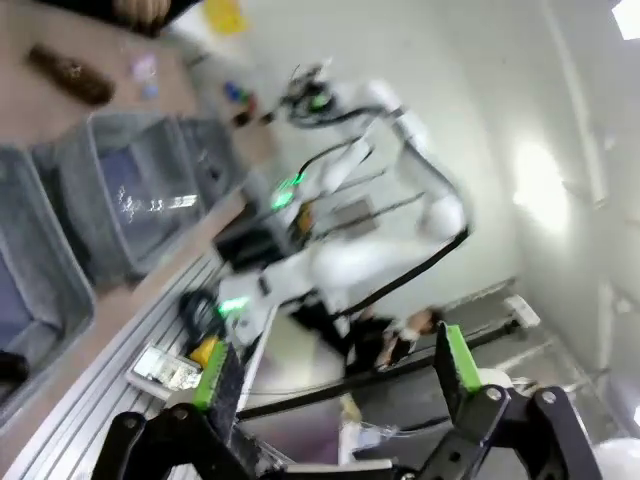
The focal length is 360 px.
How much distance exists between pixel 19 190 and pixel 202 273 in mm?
711

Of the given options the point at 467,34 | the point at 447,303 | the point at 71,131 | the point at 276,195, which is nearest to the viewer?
the point at 71,131

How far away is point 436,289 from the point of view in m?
3.90

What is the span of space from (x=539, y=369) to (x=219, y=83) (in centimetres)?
332.8

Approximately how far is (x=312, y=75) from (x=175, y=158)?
47.7 cm

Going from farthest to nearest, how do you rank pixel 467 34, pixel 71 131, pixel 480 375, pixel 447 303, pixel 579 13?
1. pixel 447 303
2. pixel 467 34
3. pixel 579 13
4. pixel 71 131
5. pixel 480 375

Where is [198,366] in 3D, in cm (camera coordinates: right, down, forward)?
(-24.3, 24.0, 66.7)

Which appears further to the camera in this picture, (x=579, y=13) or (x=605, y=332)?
(x=605, y=332)

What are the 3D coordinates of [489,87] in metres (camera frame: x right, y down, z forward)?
(1.444, -1.354, 2.674)

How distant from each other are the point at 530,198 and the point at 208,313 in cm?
299.9

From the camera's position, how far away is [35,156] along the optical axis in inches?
14.00

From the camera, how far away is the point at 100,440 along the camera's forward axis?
0.44 meters

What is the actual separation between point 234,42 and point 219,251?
1481 mm

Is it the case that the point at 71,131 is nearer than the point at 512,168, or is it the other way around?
the point at 71,131

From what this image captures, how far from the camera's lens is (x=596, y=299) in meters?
2.21

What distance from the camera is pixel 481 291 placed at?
3924 mm

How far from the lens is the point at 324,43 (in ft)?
10.26

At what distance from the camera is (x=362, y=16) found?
3.01 metres

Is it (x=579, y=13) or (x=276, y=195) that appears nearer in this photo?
(x=579, y=13)

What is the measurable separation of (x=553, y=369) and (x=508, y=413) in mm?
3399

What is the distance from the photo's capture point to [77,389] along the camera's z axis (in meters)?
0.46

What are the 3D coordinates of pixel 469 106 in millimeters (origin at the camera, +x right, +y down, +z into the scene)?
(1484, -1389, 3236)

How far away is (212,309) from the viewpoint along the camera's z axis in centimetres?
91.8
